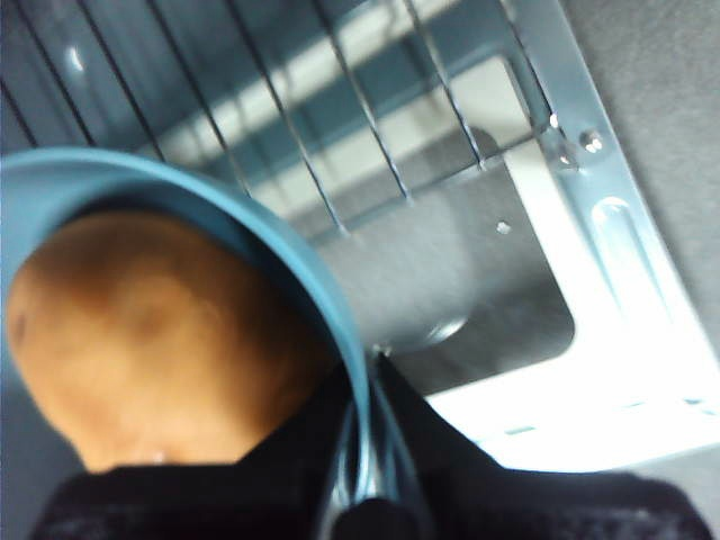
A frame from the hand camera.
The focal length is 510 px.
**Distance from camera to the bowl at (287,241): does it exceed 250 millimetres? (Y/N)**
N

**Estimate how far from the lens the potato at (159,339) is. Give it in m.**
0.12 metres

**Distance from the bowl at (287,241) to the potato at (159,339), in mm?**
39 millimetres

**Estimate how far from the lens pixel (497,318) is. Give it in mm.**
224 millimetres

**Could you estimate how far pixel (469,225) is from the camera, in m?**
0.22 metres

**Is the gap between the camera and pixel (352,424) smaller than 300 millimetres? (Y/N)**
Y

